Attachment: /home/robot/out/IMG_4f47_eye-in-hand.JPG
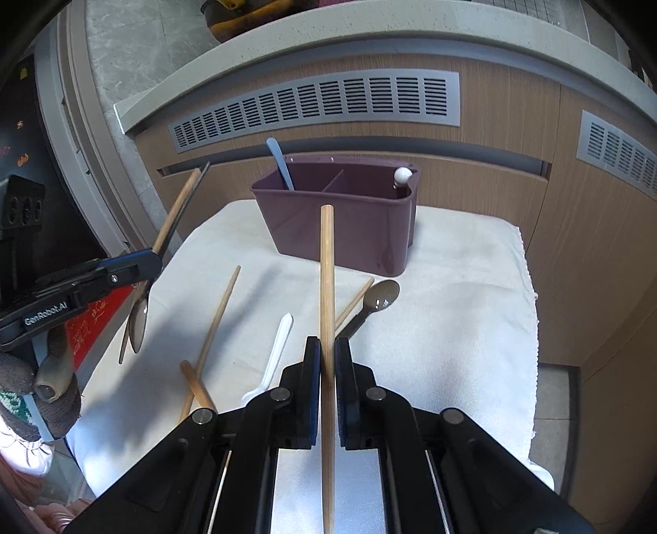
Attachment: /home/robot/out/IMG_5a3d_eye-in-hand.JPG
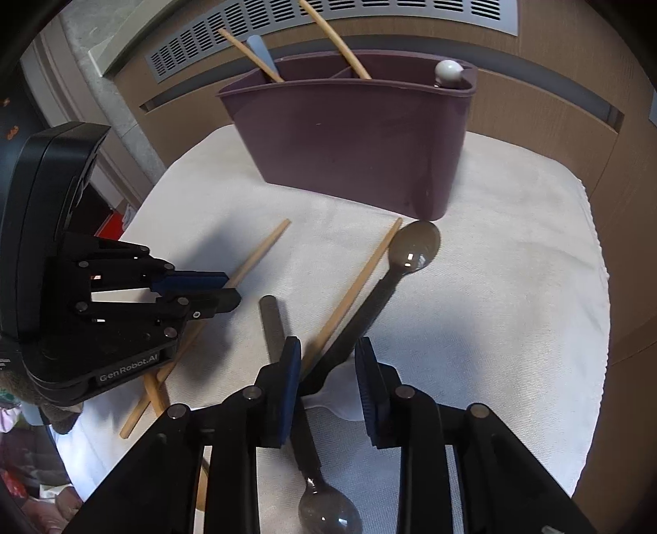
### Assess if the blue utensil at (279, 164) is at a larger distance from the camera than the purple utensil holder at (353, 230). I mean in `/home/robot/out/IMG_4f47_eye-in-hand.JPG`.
yes

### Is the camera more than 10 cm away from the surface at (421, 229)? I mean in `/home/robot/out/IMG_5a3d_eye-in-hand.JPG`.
yes

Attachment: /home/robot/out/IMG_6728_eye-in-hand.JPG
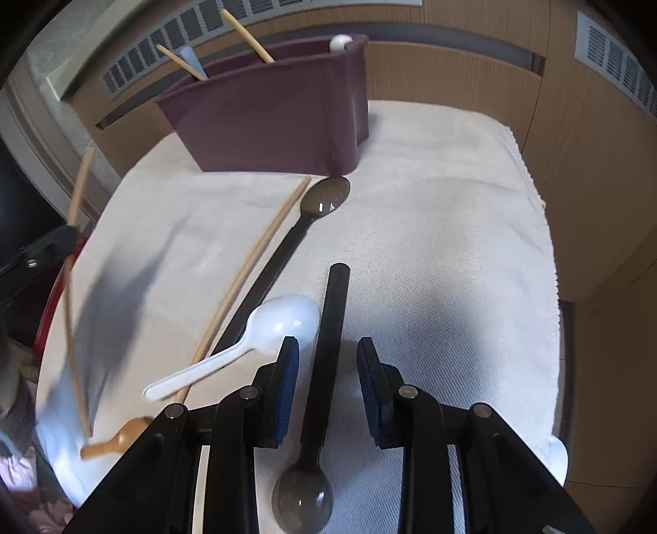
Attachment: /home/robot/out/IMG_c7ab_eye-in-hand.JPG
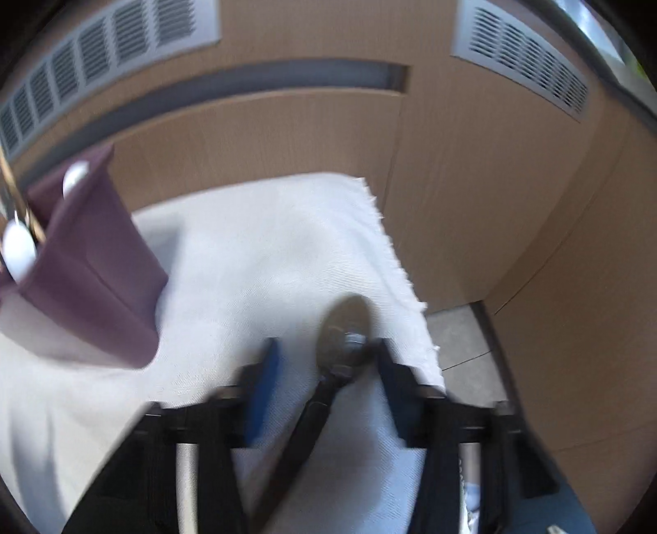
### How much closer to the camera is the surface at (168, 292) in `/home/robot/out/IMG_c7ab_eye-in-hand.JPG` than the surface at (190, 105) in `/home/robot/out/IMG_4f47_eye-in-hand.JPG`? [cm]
22.3 cm

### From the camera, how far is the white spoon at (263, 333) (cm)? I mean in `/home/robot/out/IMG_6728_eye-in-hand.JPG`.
about 13.2 cm

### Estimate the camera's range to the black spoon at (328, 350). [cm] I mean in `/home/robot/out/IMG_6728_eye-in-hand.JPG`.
about 12.7 cm

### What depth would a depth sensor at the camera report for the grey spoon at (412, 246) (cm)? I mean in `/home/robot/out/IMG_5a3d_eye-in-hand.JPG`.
about 16.4 cm

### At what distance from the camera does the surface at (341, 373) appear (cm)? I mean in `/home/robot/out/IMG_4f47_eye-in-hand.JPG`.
about 9.1 cm

